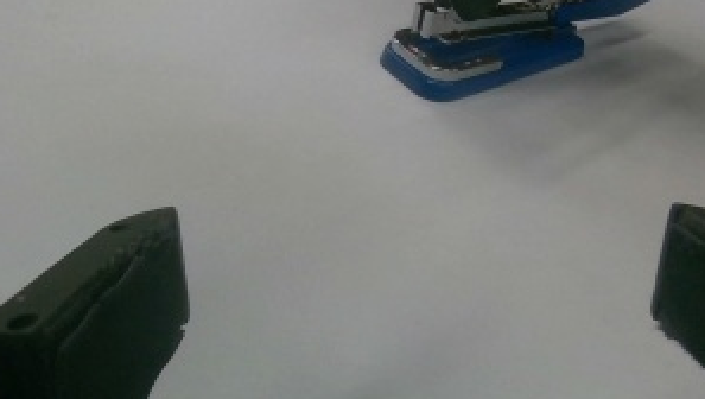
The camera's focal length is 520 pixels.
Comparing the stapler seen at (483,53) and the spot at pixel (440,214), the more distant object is the stapler seen at (483,53).
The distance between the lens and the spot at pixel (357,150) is 24 cm.
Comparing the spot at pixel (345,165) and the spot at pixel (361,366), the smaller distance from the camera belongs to the spot at pixel (361,366).
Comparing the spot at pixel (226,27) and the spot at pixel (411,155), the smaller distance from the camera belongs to the spot at pixel (411,155).
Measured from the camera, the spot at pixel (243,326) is 17 cm away.
